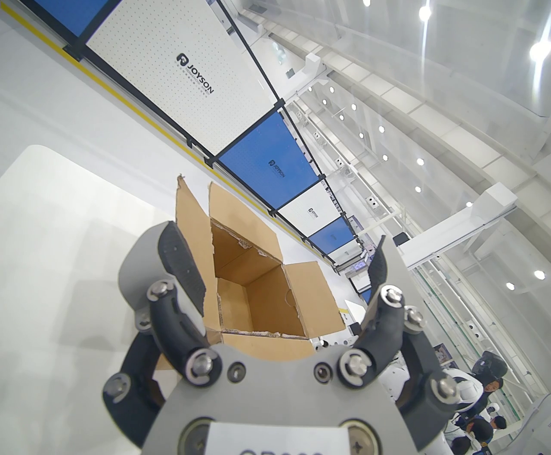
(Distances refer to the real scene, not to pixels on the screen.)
> Can you estimate how far point (199, 107) is from point (54, 196)? A rough figure will do.
About 212 centimeters.
> Determine whether point (264, 196) is located at a distance greater than 500 centimeters from the camera.
No.
> closer one? point (54, 196) / point (344, 172)
Point (54, 196), by the look of it.
